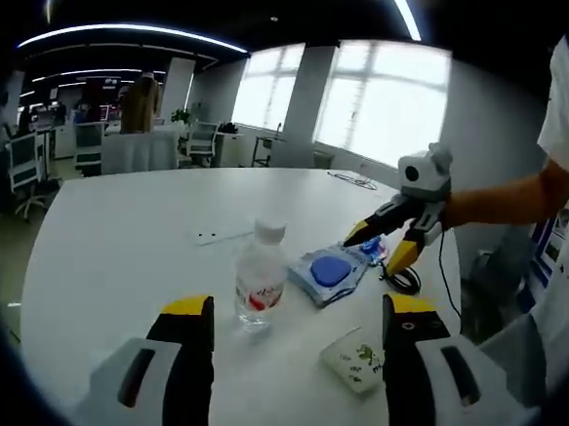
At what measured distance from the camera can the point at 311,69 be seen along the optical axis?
8.827 ft

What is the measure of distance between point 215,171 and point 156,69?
5928 millimetres

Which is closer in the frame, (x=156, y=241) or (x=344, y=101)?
(x=156, y=241)

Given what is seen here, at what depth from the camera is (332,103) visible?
264.4 centimetres

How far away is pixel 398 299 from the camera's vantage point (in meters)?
0.095

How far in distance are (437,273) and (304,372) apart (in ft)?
1.777

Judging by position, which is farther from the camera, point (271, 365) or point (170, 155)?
point (170, 155)

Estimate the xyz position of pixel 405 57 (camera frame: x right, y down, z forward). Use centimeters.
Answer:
(153.5, -203.4, 173.3)

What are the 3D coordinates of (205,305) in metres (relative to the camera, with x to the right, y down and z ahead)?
(-0.043, 0.050, 0.097)

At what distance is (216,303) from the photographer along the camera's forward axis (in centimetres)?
29.9

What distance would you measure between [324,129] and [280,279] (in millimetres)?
2953

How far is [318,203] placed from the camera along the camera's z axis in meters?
0.869

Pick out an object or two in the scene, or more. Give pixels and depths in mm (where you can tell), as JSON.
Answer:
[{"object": "small white sachet", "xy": [353, 359], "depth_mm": 192}, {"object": "white table", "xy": [108, 239]}, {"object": "blue wipes packet", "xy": [324, 273], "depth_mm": 413}, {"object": "water bottle", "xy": [257, 288]}, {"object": "black cable", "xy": [403, 280]}]

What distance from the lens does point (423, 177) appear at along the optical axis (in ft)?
0.755

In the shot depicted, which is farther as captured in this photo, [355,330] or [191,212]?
[191,212]

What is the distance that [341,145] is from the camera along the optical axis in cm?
267.3

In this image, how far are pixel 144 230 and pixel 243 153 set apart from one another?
3395 millimetres

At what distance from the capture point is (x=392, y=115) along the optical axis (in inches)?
82.16
